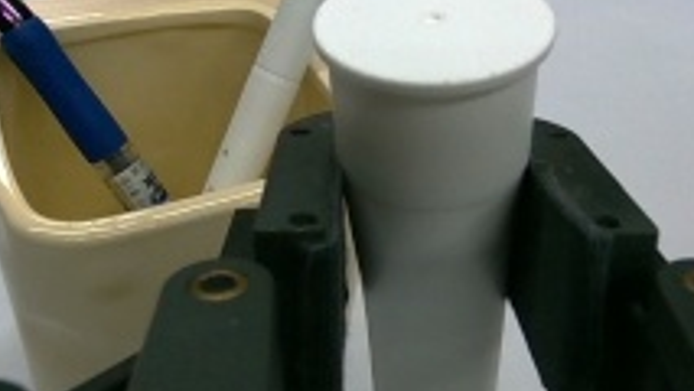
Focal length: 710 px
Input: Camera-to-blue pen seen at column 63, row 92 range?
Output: 6.9 inches.
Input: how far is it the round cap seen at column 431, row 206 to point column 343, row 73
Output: 0.8 inches.
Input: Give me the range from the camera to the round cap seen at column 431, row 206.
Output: 3.4 inches.
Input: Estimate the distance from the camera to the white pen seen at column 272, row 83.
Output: 6.9 inches.
